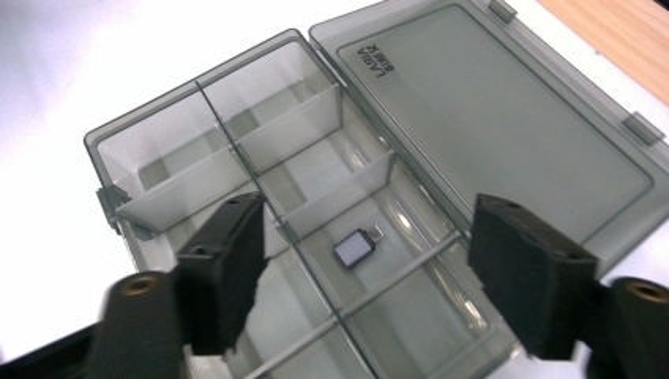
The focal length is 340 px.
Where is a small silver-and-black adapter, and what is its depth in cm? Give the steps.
Pixel: (355, 247)
Edges: (351, 233), (367, 253)
Size in pixels = sqrt((367 - 351)**2 + (253 - 233)**2) = 26 px
Physical size ~ 1.3 cm
Depth = focal length * physical size / size in pixels = 340 * 1.3 / 26 = 17.0 cm
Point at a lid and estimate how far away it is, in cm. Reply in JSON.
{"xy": [507, 128], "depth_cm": 20.7}
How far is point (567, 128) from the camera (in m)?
0.20
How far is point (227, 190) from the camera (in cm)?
20.0
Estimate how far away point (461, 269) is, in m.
0.18
